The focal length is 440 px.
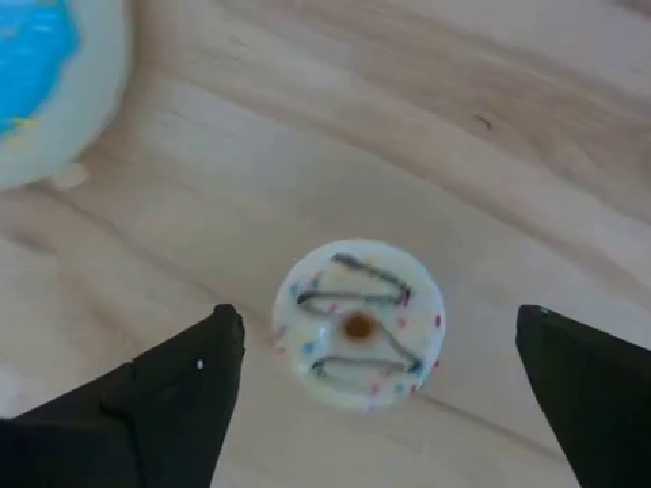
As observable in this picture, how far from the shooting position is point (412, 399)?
0.452 ft

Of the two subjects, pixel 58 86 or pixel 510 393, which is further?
pixel 510 393

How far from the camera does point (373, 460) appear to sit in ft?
0.47

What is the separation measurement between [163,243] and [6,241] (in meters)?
0.05

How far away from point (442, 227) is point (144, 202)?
8.6cm

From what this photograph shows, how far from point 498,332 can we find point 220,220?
9.0 cm

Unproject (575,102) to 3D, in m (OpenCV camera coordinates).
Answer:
(0.068, -0.039, 0.117)

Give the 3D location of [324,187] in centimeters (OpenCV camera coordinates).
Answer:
(0.0, -1.6, 12.5)

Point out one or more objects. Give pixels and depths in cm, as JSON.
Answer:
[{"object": "small white donut", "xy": [360, 326], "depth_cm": 11.5}]

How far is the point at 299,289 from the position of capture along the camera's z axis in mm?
116

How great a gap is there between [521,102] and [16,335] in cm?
16.6

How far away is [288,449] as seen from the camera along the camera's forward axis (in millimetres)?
144

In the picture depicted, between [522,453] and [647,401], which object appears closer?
[647,401]

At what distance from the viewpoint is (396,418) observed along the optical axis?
13.9 cm

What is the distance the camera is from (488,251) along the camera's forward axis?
0.13 meters

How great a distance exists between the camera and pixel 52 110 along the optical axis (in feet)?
0.33

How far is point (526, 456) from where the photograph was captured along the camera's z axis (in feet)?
0.46

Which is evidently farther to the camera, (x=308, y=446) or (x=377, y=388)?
(x=308, y=446)
